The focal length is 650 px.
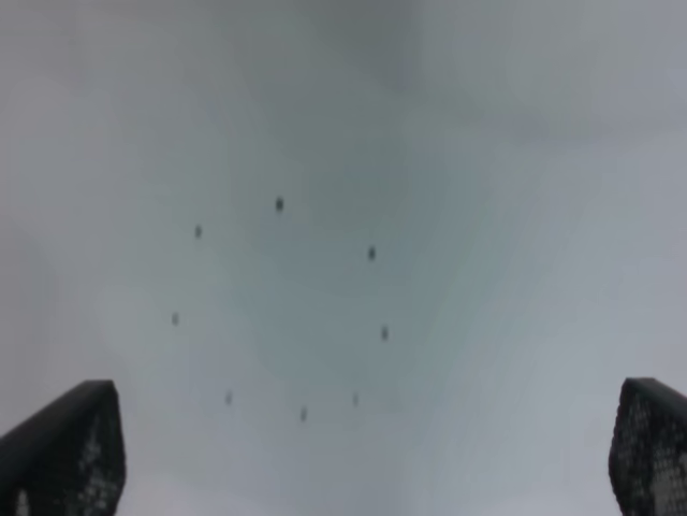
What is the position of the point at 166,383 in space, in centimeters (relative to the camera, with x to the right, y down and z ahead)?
(-6.8, 4.7, 25.0)

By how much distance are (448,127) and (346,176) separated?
0.038 metres

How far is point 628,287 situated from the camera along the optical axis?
9.10 inches

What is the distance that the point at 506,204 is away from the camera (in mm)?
224

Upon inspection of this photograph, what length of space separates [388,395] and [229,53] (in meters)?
0.134

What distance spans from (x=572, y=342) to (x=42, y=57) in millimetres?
207

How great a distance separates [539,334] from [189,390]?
0.132 meters

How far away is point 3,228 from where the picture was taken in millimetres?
234

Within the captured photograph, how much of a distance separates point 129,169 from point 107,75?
3.1 centimetres

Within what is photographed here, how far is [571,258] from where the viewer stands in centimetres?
22.9

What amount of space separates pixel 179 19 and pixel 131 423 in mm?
150

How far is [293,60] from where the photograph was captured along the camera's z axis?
214mm

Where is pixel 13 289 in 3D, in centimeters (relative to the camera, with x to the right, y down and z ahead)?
(-12.1, 1.1, 24.1)

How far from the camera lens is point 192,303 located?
0.240m

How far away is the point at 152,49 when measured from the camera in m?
0.215

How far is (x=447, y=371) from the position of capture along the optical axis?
0.798ft

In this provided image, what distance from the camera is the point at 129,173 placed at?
0.743ft

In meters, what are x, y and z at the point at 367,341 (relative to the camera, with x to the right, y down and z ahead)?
(0.008, 0.030, 0.240)

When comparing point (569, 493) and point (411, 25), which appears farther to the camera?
point (569, 493)
